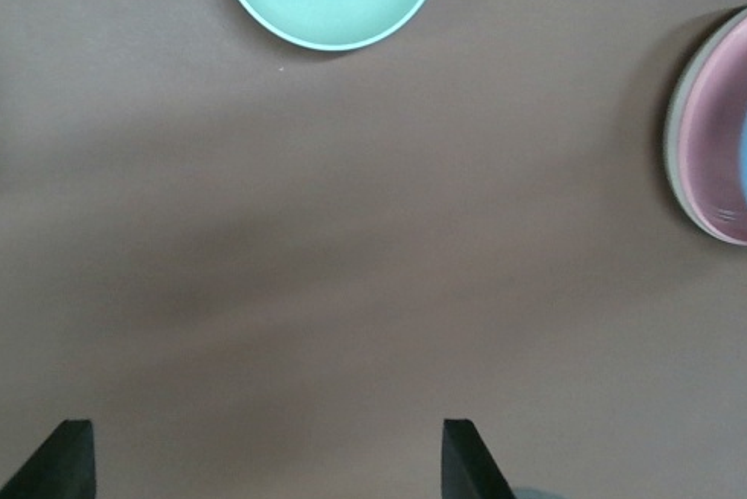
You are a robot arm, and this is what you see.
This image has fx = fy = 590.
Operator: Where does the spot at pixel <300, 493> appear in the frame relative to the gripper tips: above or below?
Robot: below
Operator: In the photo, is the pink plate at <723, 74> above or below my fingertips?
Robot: above
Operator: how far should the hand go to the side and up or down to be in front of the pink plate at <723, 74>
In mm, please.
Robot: right by 320 mm; up by 139 mm
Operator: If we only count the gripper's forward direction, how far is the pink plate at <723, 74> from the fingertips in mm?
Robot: 285 mm
